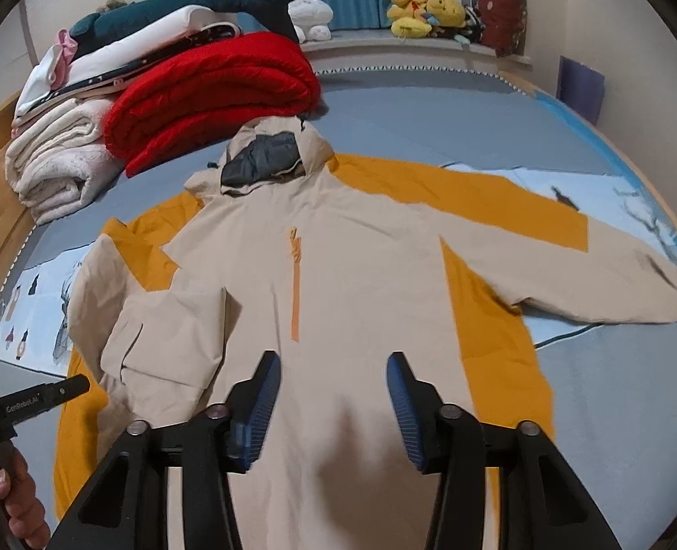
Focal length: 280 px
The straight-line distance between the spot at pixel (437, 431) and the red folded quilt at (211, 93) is 0.693 m.
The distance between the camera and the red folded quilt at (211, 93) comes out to 0.486 m.
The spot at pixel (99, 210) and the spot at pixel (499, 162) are 0.939 m apart.
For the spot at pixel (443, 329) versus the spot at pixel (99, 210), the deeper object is the spot at pixel (99, 210).
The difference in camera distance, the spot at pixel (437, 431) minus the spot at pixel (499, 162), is -0.373 m.
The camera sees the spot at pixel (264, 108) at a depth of 0.556 m.
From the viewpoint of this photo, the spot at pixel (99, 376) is 0.239 m away.
